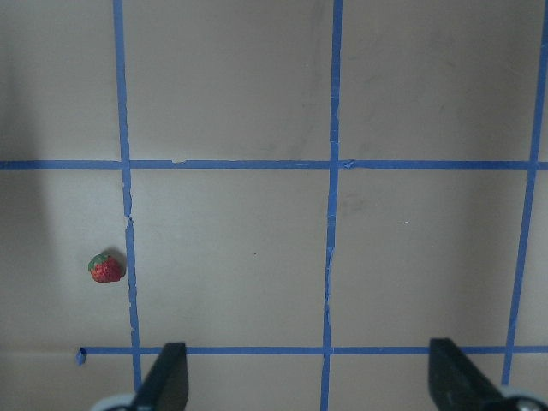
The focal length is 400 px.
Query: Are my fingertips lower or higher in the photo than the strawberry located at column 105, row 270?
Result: lower
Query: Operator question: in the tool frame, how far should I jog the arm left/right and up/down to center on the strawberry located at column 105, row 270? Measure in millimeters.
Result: left 211 millimeters, down 46 millimeters
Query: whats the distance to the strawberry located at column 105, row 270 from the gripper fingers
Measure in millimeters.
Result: 364 millimeters
